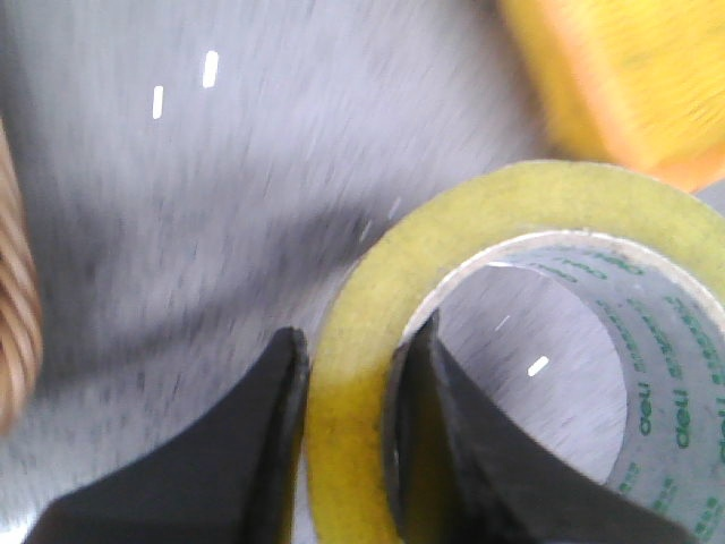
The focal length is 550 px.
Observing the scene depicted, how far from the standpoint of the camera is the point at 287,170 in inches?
8.74

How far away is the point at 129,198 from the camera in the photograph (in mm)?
200

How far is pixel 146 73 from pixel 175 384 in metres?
0.115

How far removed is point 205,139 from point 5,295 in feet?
0.339

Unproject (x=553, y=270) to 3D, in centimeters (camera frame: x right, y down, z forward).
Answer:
(5.4, 0.7, 15.8)

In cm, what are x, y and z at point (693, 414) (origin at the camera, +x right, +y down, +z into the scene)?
(8.0, 4.1, 13.6)

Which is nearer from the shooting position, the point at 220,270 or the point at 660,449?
the point at 660,449

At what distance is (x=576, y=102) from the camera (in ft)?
0.745

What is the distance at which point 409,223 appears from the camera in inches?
4.58

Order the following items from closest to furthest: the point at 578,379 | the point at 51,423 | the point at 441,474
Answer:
the point at 441,474
the point at 51,423
the point at 578,379

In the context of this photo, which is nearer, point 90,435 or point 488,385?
point 90,435

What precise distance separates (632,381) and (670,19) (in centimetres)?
21.1

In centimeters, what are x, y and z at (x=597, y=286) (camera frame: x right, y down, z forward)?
(6.4, 1.1, 15.3)

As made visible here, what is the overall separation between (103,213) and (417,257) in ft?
0.433

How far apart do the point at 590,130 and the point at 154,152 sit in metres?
0.170

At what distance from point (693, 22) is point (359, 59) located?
0.182 meters

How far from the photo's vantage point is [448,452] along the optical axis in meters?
0.081

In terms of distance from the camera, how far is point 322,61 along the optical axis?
0.235 metres

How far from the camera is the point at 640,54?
272mm

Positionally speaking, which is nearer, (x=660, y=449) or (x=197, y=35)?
(x=660, y=449)

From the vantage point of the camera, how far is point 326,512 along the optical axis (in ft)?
0.353

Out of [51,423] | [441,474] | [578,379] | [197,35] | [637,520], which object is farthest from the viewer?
[578,379]

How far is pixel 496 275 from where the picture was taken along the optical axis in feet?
0.798
